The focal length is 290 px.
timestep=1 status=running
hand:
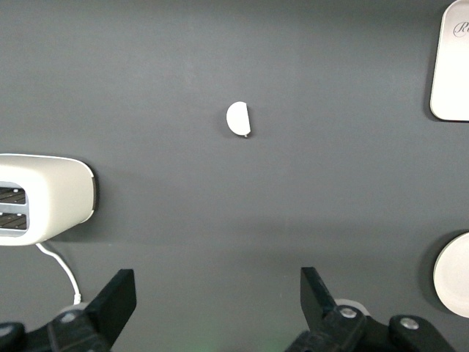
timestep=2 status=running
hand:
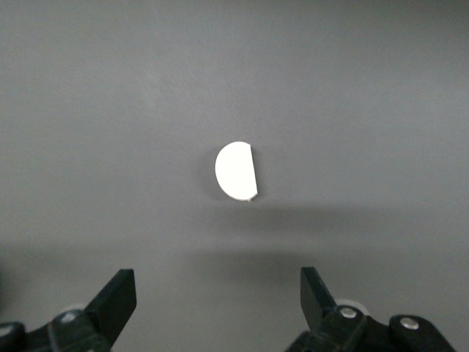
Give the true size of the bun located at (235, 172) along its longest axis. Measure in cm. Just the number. 6.5
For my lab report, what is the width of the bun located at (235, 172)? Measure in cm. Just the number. 4.7
